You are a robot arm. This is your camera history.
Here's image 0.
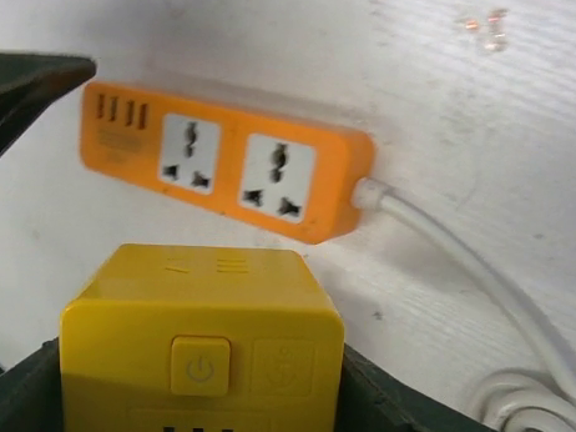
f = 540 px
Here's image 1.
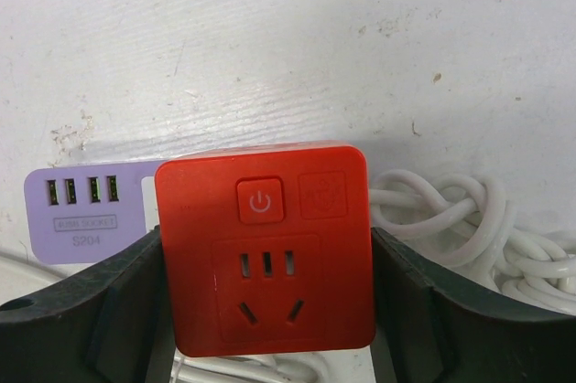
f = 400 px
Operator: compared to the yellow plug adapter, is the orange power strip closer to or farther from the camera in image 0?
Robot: farther
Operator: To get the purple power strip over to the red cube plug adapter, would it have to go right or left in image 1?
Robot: right
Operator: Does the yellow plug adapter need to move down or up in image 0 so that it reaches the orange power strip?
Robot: up
